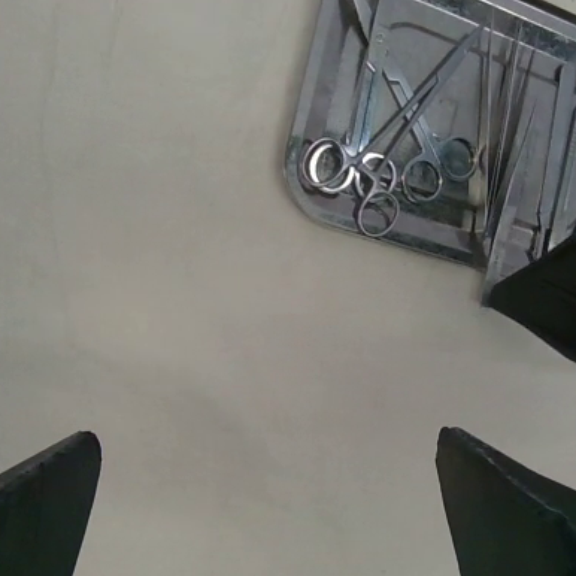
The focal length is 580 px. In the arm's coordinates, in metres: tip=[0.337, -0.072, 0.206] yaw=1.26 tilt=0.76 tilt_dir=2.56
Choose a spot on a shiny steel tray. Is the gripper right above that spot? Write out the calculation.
Shiny steel tray: pixel (537, 38)
Where the gripper would land: (199, 346)
Offset right in the picture ~ 0.209 m
Offset up in the picture ~ 0.189 m
Picture right, in the arm's axes = (cos(yaw), sin(yaw)) = (cos(1.26), sin(1.26)) = (0.306, 0.952)
Picture up, in the arm's axes = (-sin(yaw), cos(yaw)) = (-0.952, 0.306)
Move = offset right * picture right + offset up * picture up = 0.209 * (0.306, 0.952) + 0.189 * (-0.952, 0.306) = (-0.116, 0.257) m
Goal = tip + move = (0.337, -0.072) + (-0.116, 0.257) = (0.221, 0.185) m
Distance to move = sqrt((-0.116)**2 + 0.257**2) = 0.282 m
Lined up (within 0.02 m)? 0.282 >= 0.02, so no
